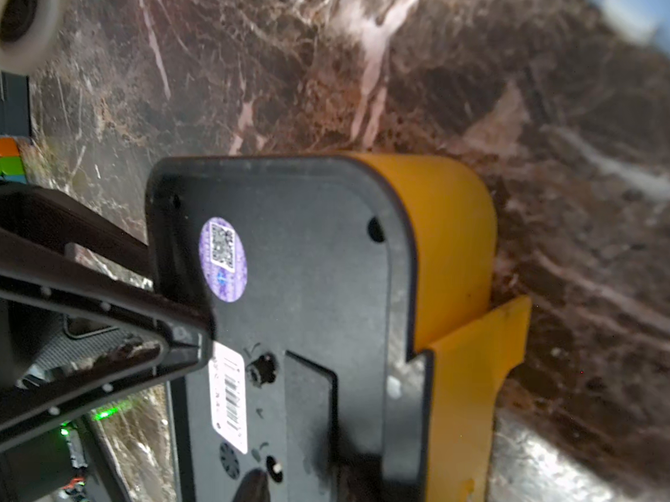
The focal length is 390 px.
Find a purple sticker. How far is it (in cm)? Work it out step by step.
Pixel: (218, 245)
Edges: (214, 217), (231, 301)
Span in pixels = sqrt((231 - 214)^2 + (301 - 217)^2) = 86 px
Real span ≈ 2.3 cm
Depth = focal length * real span / span in pixels = 390 * 2.3 / 86 = 10.4 cm
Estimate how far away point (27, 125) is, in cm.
35.2
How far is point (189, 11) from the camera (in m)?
0.162
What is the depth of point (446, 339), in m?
0.073
